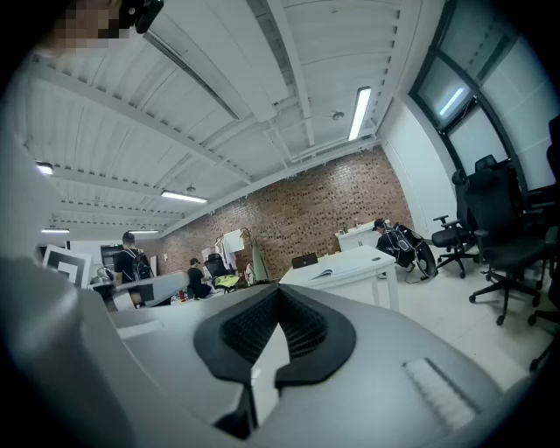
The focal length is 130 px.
* **measured distance the spot at 263,248 to the table located at 355,260:** 2.5 metres
* **the book located at 330,272 / the spot at 281,220 distance:** 2.3 metres
* **the table located at 355,260 range from camera:** 0.9 metres
* **closest to lens, the spot at 321,182 or the book located at 330,272:** the book located at 330,272
* **the spot at 234,237 camera range:** 2.9 metres
* **the spot at 197,158-to-spot at 385,193 depth gap:** 0.3 metres
* **depth reading for the spot at 263,248:** 3.1 metres
